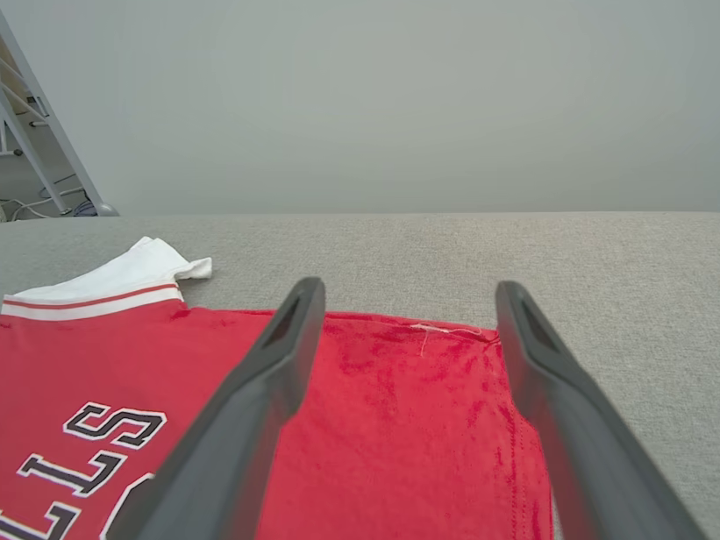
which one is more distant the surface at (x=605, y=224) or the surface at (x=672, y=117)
The surface at (x=672, y=117).

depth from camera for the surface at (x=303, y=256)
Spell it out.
Four hundred one millimetres.

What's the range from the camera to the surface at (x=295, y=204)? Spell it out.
Seven hundred fifty-four millimetres.

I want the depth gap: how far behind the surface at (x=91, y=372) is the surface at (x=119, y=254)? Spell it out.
One hundred forty millimetres.

